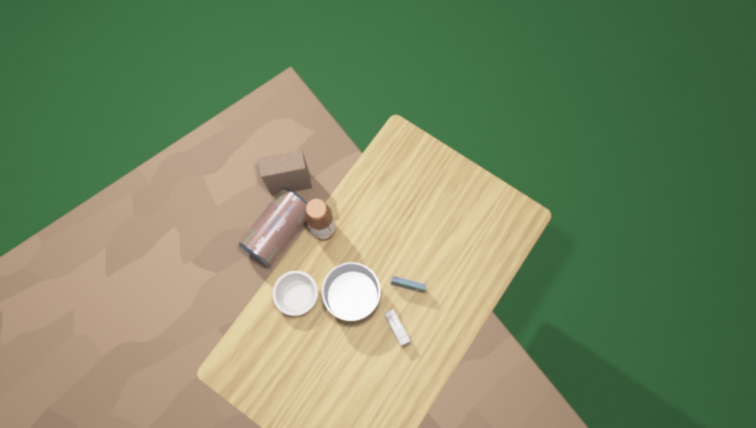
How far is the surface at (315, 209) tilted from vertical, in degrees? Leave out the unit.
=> 90
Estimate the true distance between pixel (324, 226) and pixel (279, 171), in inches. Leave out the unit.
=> 4.6
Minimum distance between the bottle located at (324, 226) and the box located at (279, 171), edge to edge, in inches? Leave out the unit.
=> 2.2
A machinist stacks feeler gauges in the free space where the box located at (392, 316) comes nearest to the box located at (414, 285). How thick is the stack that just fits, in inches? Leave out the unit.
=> 1.6
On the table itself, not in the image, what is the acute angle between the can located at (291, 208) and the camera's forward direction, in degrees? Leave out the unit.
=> 34
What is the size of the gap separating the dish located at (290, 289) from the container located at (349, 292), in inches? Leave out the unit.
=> 0.5
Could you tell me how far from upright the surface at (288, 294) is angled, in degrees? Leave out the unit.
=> 90
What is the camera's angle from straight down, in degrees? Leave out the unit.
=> 17
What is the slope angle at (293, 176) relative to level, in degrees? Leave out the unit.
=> 90
